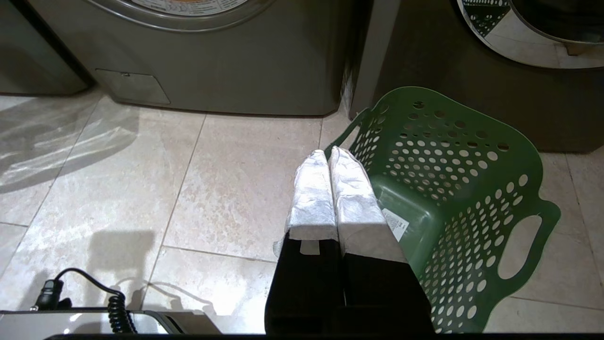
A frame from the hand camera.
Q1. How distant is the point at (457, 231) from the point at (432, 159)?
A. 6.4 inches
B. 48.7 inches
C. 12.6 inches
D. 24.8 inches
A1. A. 6.4 inches

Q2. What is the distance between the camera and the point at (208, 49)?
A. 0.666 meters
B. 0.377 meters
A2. A. 0.666 meters

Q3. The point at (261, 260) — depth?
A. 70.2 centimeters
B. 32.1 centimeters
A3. A. 70.2 centimeters

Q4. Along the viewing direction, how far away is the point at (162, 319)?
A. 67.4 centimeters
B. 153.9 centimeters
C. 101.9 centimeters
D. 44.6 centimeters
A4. D. 44.6 centimeters

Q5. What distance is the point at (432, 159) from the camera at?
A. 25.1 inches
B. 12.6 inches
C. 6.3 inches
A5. A. 25.1 inches

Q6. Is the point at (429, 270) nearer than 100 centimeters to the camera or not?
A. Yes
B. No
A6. A. Yes

